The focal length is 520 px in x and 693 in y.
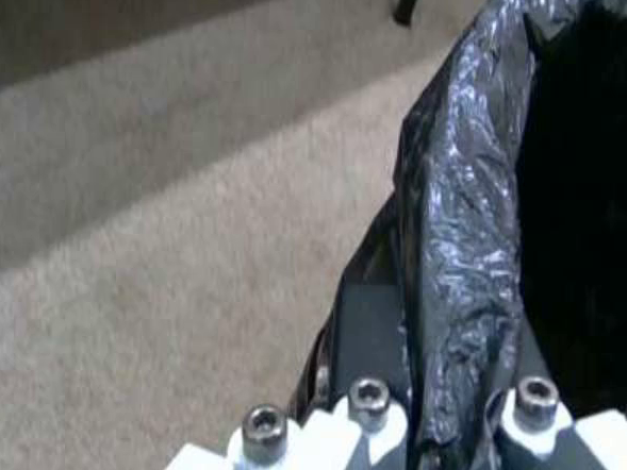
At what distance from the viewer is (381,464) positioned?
88mm

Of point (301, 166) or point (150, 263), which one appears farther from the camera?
point (301, 166)

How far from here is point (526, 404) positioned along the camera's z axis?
8.7cm

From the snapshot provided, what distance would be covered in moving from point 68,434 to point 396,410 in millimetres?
374

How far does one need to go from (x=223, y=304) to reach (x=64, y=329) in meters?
0.126

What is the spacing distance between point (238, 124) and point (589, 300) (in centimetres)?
43.4

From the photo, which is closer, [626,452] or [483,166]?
[626,452]

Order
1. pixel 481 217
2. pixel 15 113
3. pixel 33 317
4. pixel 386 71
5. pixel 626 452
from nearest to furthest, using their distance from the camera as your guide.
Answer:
pixel 626 452 → pixel 481 217 → pixel 33 317 → pixel 15 113 → pixel 386 71

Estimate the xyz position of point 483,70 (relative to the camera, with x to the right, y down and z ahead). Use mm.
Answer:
(42, -30, 126)

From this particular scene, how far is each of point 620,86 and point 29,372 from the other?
419mm

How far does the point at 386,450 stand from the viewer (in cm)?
8.8

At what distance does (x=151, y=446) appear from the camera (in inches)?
16.18

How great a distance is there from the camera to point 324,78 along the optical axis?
0.660 metres

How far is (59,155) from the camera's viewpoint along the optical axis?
51.3cm

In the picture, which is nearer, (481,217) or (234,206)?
(481,217)

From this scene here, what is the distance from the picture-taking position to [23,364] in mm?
418

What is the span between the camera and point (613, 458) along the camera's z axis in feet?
0.232

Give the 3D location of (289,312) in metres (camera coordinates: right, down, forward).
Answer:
(-0.021, 0.054, 0.495)

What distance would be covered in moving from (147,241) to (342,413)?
0.427 m

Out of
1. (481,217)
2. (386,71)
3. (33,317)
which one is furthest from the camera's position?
(386,71)

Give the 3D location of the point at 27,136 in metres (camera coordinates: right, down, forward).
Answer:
(-0.261, -0.067, 0.514)

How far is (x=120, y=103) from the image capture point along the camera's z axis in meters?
0.559

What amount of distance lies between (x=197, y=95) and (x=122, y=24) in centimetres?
10.4
